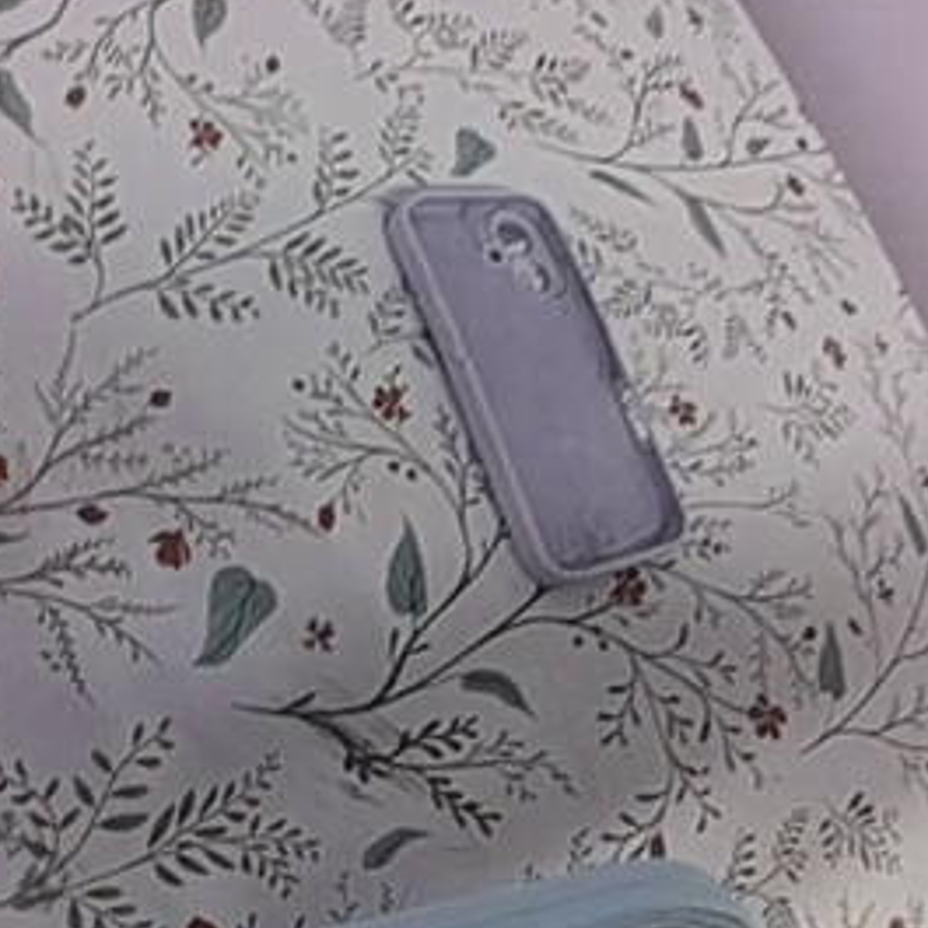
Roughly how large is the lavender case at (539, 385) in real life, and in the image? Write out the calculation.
Physical span ≈ 15.4 cm
Endpoints: (460, 190), (615, 569)
Span in the image = √((615 − 460)² + (569 − 190)²) = 409 px
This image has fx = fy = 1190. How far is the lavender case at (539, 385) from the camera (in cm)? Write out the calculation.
Depth = focal length × physical span / span in the image = 1190 × 15.4 / 409 = 44.8 cm
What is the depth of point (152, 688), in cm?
30.1
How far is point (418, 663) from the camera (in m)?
0.355
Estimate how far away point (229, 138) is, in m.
0.390
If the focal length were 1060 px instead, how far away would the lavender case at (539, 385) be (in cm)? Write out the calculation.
Depth = focal length × physical span / span in the image = 1060 × 15.4 / 409 = 39.9 cm
